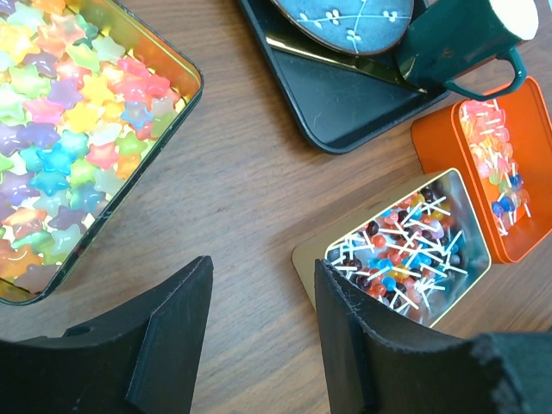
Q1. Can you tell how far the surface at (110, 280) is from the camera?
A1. 228 mm.

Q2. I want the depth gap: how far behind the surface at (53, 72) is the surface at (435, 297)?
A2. 127 mm.

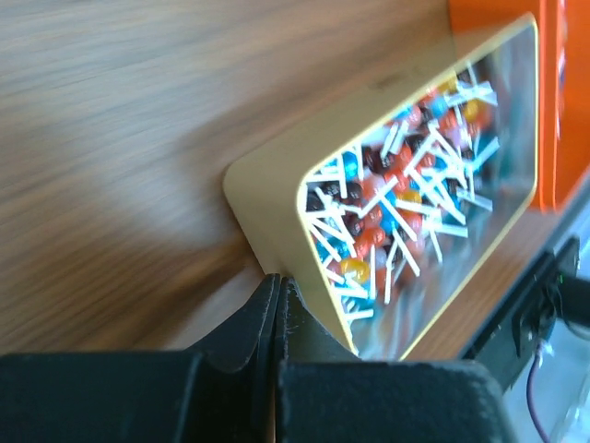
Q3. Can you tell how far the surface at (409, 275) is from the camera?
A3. 217 mm.

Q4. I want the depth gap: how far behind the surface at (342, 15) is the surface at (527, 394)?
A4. 342 mm.

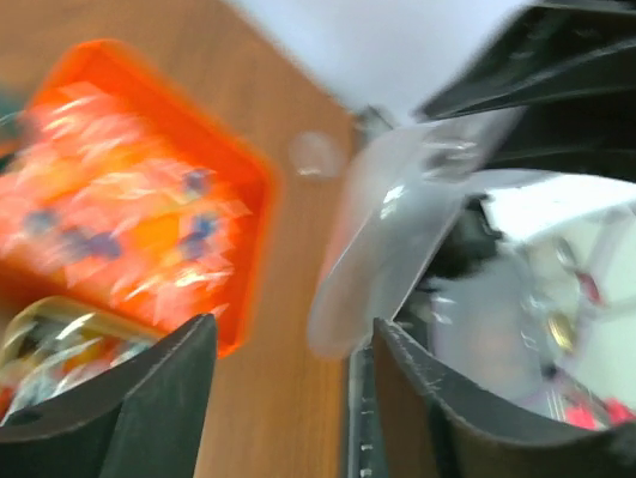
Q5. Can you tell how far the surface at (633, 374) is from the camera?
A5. 2190 mm.

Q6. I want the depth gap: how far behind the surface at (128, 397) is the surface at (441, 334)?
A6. 571 mm.

